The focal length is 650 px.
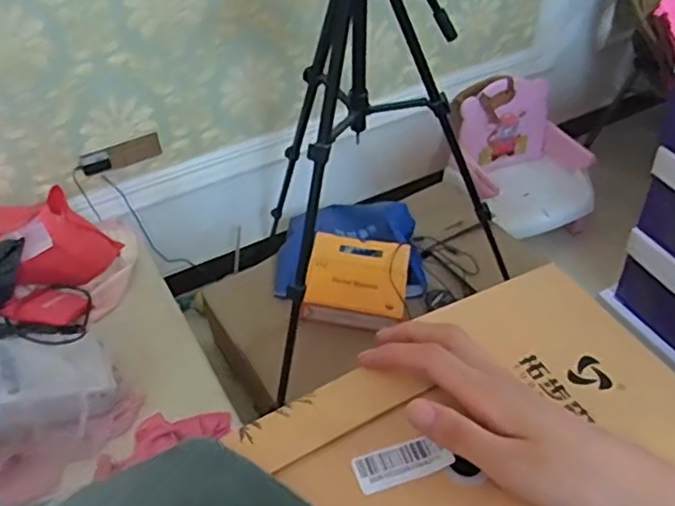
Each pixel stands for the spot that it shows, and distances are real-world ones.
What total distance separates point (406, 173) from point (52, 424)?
4.369 feet

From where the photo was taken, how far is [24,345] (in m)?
1.089

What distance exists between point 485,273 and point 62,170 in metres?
1.065

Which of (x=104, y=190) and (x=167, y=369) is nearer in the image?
(x=167, y=369)

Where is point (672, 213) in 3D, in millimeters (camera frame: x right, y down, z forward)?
(389, -47, 773)

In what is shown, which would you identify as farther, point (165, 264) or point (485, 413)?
point (165, 264)

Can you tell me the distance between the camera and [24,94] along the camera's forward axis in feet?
4.628

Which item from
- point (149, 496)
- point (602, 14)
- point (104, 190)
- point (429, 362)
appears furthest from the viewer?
point (602, 14)

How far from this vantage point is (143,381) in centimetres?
124.9

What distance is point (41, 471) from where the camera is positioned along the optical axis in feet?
3.603

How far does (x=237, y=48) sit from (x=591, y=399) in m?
1.210

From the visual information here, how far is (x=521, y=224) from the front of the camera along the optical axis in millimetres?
1914

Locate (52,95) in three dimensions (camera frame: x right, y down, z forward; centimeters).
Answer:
(-63.8, -35.3, 142.7)

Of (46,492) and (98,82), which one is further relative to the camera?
(98,82)

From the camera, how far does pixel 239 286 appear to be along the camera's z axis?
1.646 meters

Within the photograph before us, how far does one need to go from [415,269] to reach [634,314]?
722 mm

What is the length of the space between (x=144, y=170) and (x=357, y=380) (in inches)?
55.63

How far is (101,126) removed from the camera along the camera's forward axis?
4.972ft

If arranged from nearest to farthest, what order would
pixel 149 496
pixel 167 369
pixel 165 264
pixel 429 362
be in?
pixel 149 496, pixel 429 362, pixel 167 369, pixel 165 264

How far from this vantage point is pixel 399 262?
1583mm

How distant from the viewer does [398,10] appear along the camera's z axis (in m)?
1.061

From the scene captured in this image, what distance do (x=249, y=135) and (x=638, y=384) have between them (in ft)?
4.126

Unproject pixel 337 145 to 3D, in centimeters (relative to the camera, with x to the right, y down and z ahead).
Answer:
(0.1, -33.6, 203.3)
